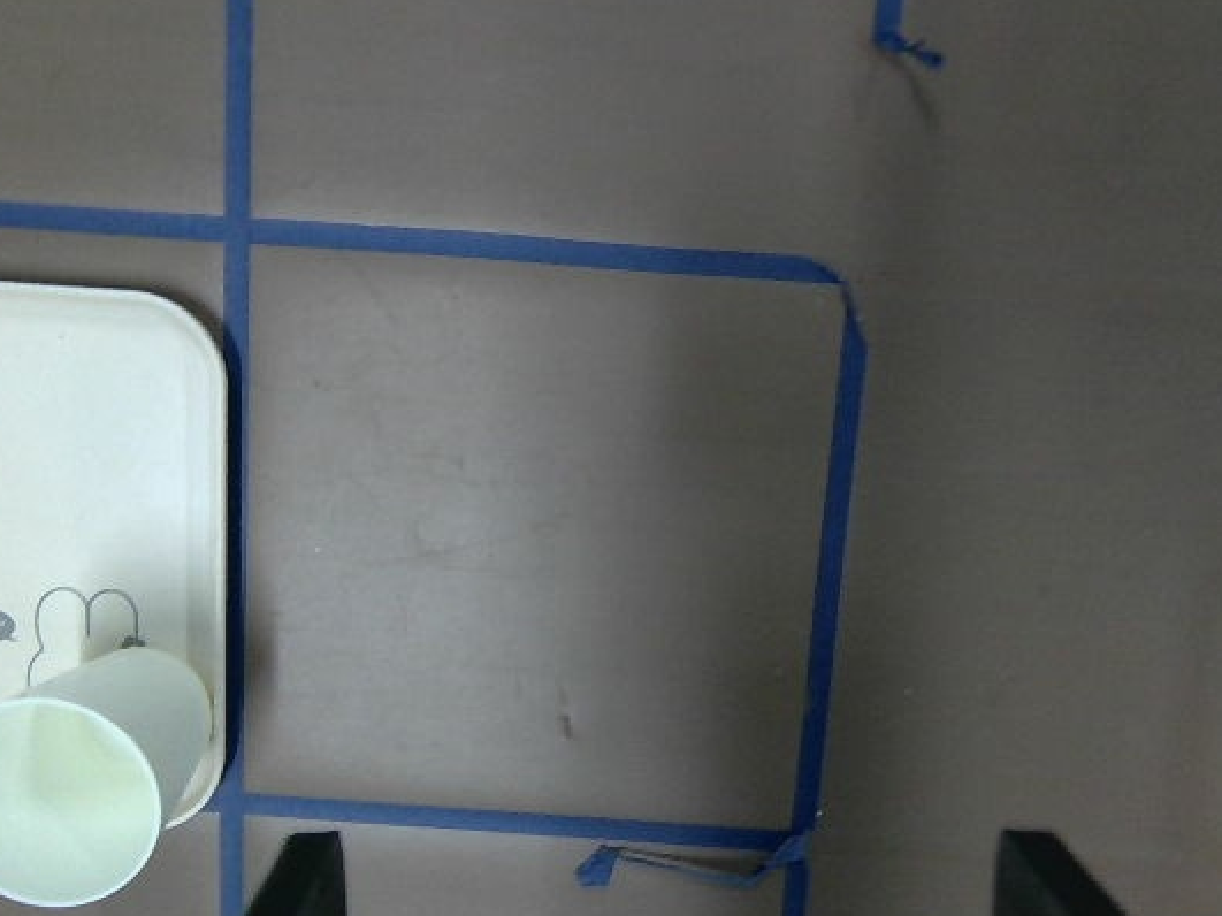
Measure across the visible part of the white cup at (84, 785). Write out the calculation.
Real size: about 7.6 cm
Edges: (39, 687), (128, 882)
Apparent size = sqrt((128 - 39)^2 + (882 - 687)^2) = 214 px
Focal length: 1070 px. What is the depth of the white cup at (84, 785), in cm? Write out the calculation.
Distance from the camera = focal length * real size / apparent size = 1070 * 7.6 / 214 = 38.0 cm
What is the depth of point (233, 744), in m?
0.446
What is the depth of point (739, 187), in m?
0.404
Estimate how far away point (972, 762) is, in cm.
44.4
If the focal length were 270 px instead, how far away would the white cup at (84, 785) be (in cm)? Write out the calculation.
Distance from the camera = focal length * real size / apparent size = 270 * 7.6 / 214 = 9.6 cm
